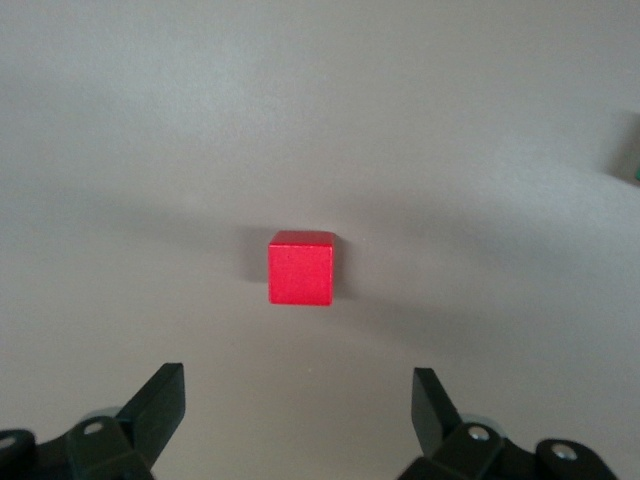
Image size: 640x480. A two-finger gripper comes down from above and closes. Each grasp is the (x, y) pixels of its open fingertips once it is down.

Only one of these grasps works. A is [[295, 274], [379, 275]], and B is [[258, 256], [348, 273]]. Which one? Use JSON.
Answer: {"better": "B", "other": "finger_hits_object"}

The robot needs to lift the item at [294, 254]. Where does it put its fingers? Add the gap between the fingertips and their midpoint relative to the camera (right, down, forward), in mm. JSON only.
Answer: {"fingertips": [[261, 262], [345, 265]], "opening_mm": 71, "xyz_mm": [-16, 16, 328]}

